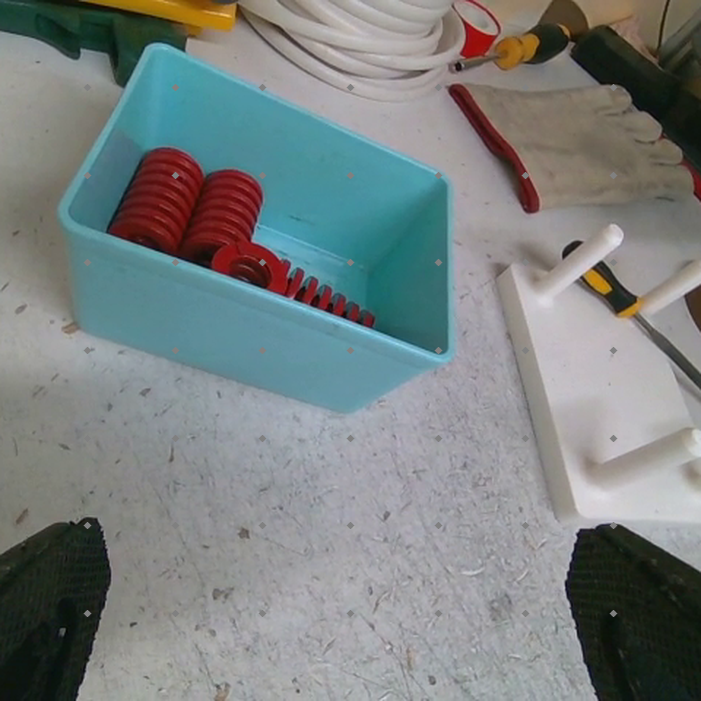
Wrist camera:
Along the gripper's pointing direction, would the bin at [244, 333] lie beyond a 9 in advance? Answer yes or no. No
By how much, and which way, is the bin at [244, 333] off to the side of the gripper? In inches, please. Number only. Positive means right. -1.5
